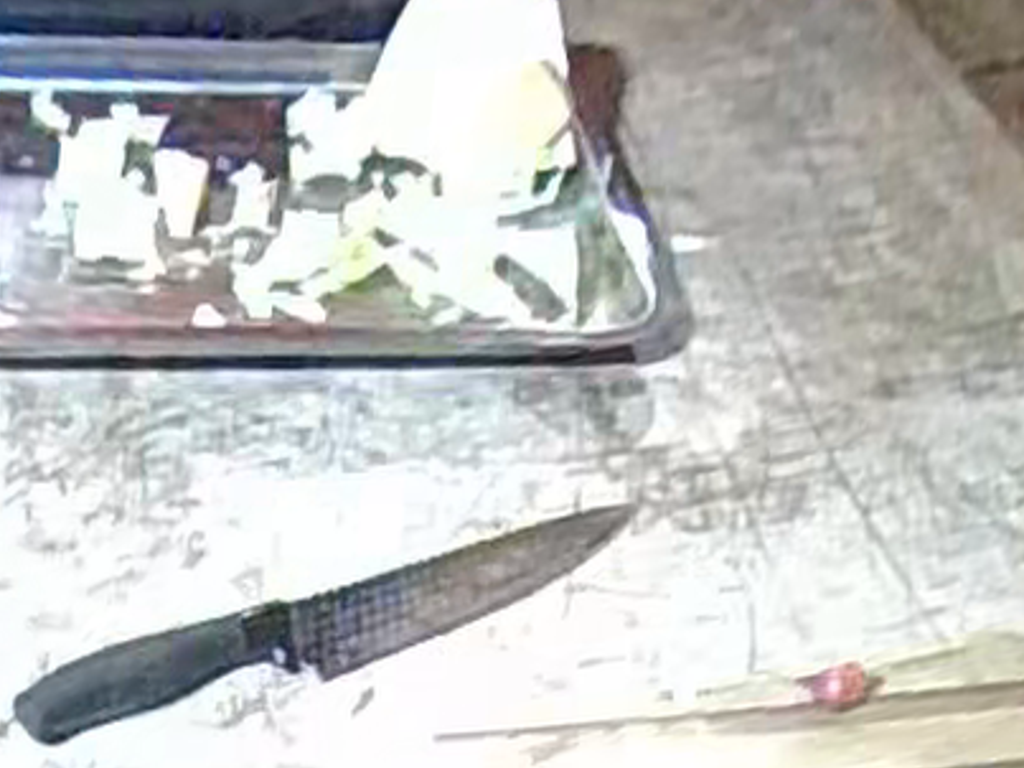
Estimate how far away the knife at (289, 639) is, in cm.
77.3
